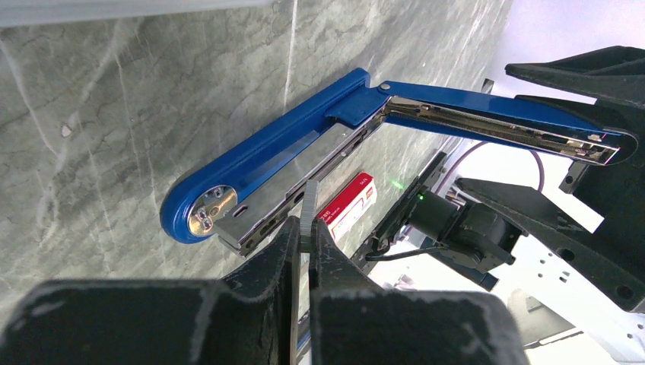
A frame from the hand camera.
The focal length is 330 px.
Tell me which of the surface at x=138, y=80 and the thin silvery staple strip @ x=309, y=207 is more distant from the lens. thin silvery staple strip @ x=309, y=207
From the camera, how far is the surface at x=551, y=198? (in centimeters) 67.8
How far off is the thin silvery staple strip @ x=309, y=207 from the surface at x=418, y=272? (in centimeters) 98.6
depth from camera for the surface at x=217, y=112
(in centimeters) 14.2
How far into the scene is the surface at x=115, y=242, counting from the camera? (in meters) 0.134
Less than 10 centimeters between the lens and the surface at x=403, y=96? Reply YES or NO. NO.
